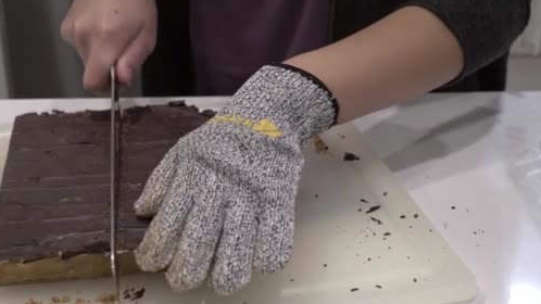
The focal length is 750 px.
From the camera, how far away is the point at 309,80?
71 centimetres

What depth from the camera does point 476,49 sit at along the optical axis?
80 cm

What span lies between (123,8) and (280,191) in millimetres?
346

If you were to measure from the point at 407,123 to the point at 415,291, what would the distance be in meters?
0.31

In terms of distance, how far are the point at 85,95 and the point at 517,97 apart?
3.20 ft

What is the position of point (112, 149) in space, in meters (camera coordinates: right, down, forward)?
(-0.16, 0.00, 0.74)

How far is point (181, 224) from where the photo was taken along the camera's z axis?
61 cm

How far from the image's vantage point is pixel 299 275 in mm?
688

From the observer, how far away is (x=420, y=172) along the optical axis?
0.85 meters

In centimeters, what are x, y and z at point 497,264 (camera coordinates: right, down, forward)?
(22, 11, 72)

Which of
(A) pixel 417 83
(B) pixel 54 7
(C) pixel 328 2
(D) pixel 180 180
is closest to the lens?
(D) pixel 180 180

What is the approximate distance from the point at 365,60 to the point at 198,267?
0.29 metres

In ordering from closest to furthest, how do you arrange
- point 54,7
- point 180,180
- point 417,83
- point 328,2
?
point 180,180
point 417,83
point 328,2
point 54,7

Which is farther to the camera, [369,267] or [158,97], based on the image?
[158,97]

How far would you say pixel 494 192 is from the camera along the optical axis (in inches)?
32.1

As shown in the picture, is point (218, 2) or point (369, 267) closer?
point (369, 267)

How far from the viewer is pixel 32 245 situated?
64 centimetres

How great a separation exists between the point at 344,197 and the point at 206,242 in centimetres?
24

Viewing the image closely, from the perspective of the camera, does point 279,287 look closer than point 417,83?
Yes

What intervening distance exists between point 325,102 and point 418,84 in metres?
0.13

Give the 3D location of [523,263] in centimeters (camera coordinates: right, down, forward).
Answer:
(24, 11, 72)

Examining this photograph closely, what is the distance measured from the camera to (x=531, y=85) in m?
1.63

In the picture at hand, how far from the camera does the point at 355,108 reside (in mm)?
765
